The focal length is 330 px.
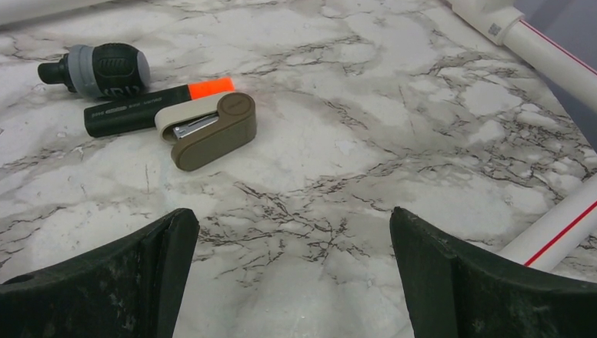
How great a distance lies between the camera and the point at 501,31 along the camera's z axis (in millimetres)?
321

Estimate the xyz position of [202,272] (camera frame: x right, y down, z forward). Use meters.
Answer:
(-0.055, 0.060, 0.191)

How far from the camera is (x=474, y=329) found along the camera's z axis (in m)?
0.076

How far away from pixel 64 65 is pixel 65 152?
0.059 meters

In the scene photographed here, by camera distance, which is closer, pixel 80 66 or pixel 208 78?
pixel 80 66

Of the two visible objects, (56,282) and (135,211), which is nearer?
(56,282)

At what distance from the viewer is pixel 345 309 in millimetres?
187

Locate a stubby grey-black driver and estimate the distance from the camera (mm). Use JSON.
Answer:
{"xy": [98, 68], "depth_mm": 228}

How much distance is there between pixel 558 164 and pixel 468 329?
0.250 m

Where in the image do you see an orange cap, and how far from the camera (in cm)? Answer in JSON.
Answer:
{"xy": [210, 87], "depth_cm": 24.6}

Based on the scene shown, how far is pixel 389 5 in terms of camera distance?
361mm

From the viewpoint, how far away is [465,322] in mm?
80

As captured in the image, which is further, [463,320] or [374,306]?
[374,306]

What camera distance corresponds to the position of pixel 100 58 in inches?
9.00

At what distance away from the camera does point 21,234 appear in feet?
0.637

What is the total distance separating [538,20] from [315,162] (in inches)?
12.79

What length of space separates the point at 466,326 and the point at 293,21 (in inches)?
12.33

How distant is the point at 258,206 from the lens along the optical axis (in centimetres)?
21.8

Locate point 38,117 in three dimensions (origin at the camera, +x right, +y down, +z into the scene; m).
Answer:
(-0.187, -0.037, 0.240)
